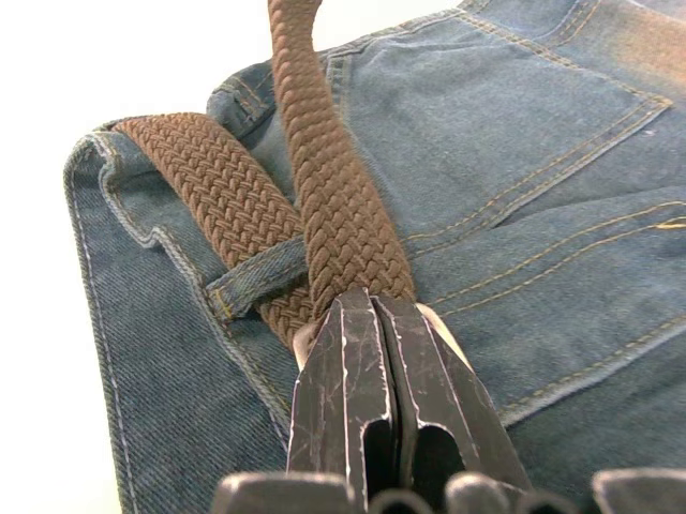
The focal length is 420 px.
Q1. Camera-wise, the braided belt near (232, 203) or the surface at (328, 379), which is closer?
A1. surface at (328, 379)

